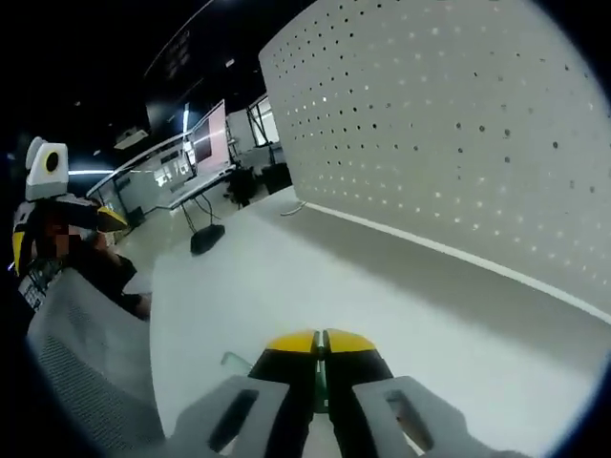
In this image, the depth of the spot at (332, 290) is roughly 21.6 cm.
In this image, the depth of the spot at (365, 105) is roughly 20.3 cm.
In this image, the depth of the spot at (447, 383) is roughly 9.7 cm.
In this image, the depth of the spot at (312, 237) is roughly 32.6 cm.
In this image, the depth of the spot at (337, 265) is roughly 25.2 cm.
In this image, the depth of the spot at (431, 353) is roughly 12.4 cm.
